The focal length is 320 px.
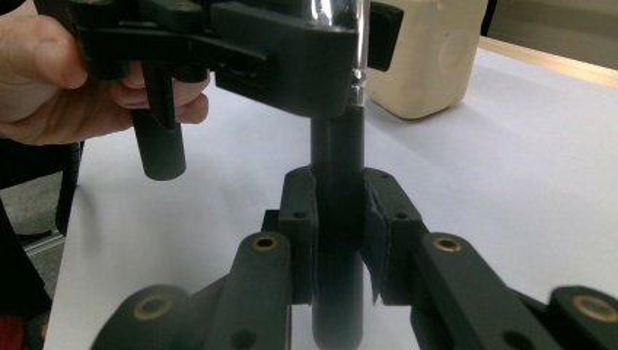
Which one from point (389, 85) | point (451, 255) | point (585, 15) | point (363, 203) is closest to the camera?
point (451, 255)

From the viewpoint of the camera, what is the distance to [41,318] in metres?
0.30

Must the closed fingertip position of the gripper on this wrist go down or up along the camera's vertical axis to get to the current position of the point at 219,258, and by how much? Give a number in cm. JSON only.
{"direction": "down", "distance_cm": 4.7}

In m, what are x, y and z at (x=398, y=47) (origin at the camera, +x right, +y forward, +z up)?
(0.075, 0.262, 0.106)

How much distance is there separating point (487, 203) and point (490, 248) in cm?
3.9

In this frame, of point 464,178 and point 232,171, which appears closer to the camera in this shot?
point 464,178

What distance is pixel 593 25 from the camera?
1110mm

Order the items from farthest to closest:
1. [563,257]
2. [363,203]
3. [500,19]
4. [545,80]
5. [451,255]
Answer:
[500,19], [545,80], [563,257], [363,203], [451,255]

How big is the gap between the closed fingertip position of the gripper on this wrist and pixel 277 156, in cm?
17.4

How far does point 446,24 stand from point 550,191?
0.477 feet

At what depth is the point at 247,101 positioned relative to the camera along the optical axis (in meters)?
0.38

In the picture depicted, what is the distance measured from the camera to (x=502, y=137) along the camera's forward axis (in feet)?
0.88

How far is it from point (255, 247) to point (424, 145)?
0.783 feet

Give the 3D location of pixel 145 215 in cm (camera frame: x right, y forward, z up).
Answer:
(-12.5, 24.2, -3.1)

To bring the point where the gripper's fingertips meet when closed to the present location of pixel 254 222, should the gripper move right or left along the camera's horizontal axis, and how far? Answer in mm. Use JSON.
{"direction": "left", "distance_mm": 47}

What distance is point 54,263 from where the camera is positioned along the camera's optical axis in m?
0.97

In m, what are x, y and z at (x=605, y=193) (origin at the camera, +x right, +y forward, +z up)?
(0.198, 0.209, -0.012)

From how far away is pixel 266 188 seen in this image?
25.0cm

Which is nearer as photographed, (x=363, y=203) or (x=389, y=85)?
(x=363, y=203)

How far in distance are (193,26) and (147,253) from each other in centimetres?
17.7

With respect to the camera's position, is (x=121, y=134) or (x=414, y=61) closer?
(x=414, y=61)

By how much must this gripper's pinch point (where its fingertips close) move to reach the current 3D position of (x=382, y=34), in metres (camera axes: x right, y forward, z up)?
(0.019, 0.006, 0.059)

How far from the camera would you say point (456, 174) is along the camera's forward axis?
240mm

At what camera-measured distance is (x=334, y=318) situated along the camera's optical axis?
0.288 feet

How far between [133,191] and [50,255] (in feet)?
3.35

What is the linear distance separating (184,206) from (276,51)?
0.651 ft

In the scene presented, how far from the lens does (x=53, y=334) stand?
0.573 feet
